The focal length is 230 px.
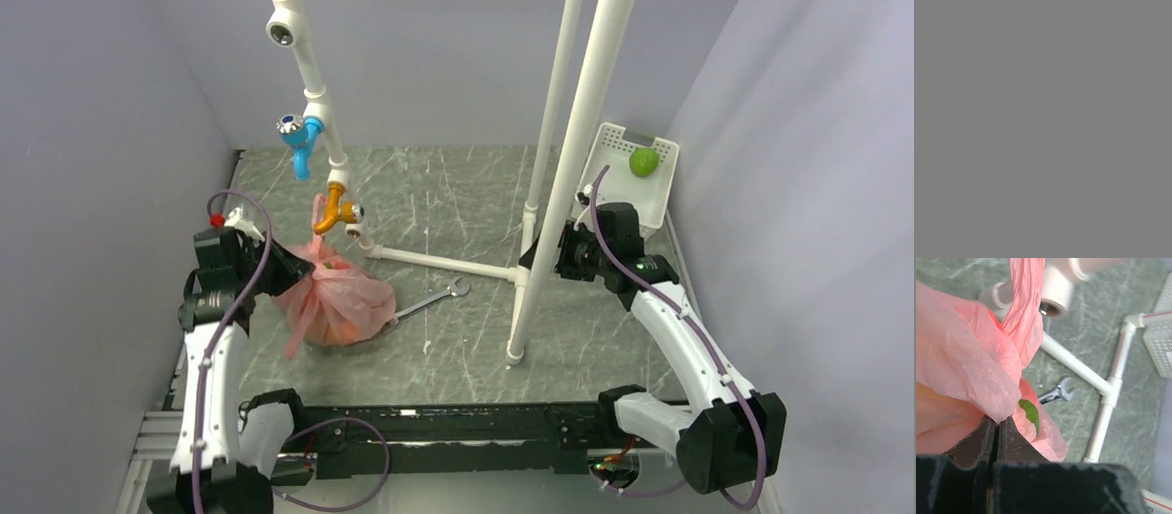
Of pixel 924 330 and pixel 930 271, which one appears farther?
pixel 930 271

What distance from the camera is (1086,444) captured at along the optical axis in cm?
55.1

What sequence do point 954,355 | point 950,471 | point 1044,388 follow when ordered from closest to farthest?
point 950,471 < point 954,355 < point 1044,388

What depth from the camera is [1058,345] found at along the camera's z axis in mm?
416

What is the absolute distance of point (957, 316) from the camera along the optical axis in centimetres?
14.1

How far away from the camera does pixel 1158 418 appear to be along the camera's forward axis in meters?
0.841

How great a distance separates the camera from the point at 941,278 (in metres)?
0.288

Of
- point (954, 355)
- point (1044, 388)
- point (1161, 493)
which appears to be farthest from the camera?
point (1161, 493)

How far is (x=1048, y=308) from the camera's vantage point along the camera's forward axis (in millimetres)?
227

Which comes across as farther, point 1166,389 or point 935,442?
point 1166,389

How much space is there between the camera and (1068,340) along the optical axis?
477mm

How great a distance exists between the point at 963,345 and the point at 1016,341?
0.122 ft

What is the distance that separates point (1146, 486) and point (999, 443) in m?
0.874

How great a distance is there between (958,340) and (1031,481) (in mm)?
113

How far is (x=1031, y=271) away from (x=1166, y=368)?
71.1cm

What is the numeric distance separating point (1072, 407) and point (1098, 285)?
0.275 metres

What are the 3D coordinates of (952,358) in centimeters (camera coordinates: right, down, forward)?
(-5.1, -1.5, 12.5)

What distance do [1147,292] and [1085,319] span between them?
12.02 inches

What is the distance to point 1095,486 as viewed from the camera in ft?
0.107

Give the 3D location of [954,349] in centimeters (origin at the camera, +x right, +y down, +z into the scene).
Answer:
(-5.1, -2.0, 12.6)

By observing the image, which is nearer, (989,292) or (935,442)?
(935,442)

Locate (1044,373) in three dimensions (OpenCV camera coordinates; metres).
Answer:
(-0.001, -0.024, 0.436)

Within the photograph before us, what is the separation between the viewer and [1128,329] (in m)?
0.595
